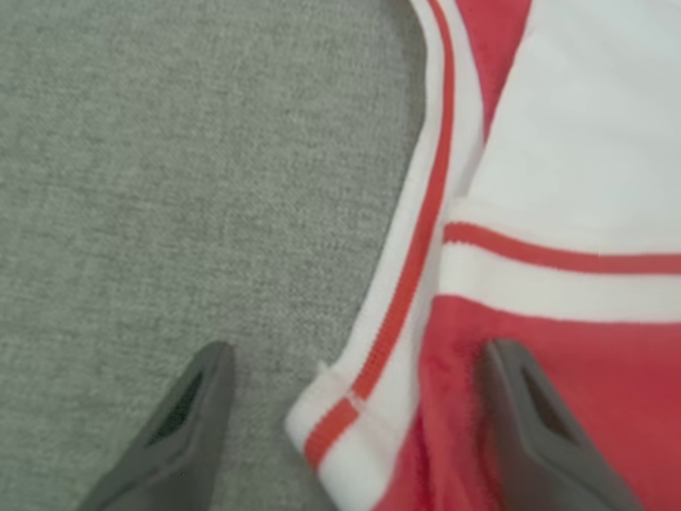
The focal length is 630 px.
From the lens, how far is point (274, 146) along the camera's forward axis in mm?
124

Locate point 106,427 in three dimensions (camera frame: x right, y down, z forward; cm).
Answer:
(-3.5, 2.6, 9.1)

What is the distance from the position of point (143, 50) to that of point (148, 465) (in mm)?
89

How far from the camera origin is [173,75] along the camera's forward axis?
0.130 m

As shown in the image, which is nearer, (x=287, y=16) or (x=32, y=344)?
(x=32, y=344)

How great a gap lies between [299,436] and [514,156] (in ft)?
0.240

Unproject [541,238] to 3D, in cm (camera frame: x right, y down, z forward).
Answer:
(3.9, -0.3, 12.0)

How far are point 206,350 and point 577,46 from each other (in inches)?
4.37

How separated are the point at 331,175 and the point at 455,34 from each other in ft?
0.163

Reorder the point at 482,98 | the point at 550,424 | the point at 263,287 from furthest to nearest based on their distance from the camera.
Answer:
the point at 482,98
the point at 263,287
the point at 550,424

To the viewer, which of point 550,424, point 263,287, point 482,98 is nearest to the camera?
point 550,424

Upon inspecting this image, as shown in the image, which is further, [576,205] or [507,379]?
[576,205]

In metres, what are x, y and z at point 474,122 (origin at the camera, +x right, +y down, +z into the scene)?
(0.028, -0.027, 0.133)

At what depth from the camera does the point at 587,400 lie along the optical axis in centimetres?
10.5

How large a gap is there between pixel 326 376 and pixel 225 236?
0.032 m

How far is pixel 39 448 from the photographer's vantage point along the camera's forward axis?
0.291ft

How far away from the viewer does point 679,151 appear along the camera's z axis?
13.9 centimetres

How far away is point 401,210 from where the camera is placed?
4.65 inches

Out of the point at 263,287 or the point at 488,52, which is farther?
the point at 488,52

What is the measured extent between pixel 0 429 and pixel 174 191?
0.162 ft

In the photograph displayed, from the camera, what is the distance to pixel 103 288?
10.3cm

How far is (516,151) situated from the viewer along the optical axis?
0.130 metres

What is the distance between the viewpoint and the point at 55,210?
109 millimetres
